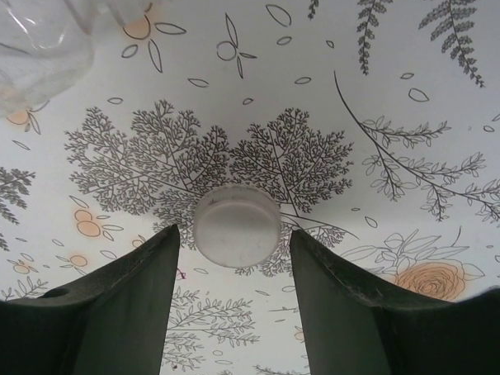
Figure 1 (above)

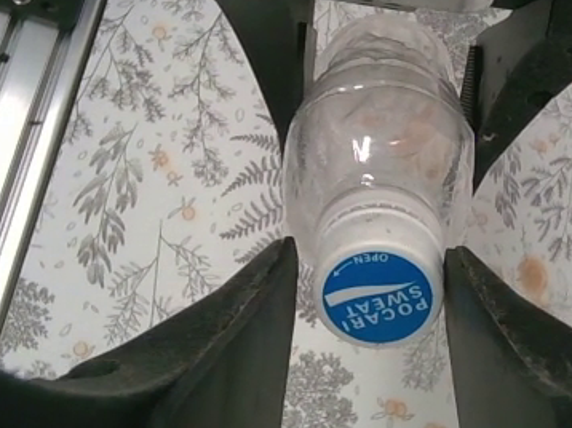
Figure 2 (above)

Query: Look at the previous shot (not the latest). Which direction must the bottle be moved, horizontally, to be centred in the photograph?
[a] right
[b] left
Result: [a]
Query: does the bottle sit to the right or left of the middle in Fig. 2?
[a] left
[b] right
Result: [b]
